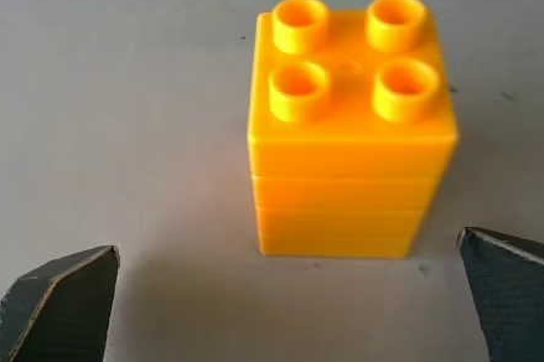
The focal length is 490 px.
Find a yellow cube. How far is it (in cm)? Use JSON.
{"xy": [351, 132], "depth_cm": 7.5}
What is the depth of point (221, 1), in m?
0.147
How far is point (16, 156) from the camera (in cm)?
12.3
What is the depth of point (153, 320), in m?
0.100
